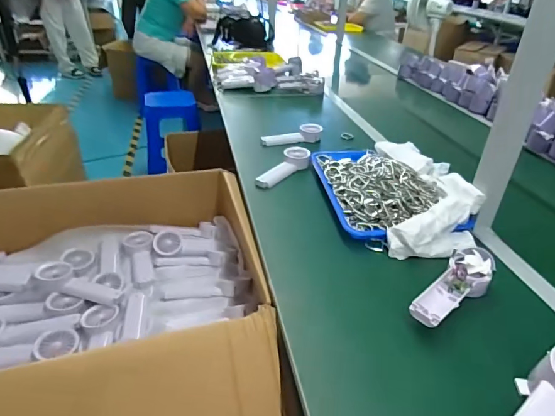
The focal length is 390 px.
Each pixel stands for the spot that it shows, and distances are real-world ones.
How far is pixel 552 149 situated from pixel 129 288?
114.6cm

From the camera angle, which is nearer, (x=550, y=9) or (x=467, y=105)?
(x=550, y=9)

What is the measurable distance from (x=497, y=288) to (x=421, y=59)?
4.660ft

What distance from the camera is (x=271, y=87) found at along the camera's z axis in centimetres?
147.5

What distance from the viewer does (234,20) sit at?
2.190 meters

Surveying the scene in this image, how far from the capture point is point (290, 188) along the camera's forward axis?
0.861 m

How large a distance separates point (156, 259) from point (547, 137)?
3.599 feet

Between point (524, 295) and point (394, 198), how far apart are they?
271 mm

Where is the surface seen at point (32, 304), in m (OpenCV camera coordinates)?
(-0.473, 0.188, 0.787)

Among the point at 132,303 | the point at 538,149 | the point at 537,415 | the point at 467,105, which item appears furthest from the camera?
the point at 467,105

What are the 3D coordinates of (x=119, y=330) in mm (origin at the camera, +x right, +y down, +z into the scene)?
(-281, 220, 714)

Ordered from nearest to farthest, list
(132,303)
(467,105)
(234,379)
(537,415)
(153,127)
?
(537,415), (234,379), (132,303), (467,105), (153,127)

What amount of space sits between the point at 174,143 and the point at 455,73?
132.1 centimetres

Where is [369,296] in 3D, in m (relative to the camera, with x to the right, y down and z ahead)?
(0.141, 0.134, 0.578)

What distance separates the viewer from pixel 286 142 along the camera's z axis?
105.6 centimetres

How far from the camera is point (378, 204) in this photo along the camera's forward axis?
28.63 inches

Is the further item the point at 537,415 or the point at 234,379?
the point at 234,379

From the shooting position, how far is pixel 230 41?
87.71 inches

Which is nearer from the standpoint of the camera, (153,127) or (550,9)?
(550,9)

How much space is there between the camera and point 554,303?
1.824 feet

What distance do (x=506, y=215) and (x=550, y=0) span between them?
2.022 feet

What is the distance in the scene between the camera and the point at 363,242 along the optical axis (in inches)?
26.40

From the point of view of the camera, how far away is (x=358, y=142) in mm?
1073
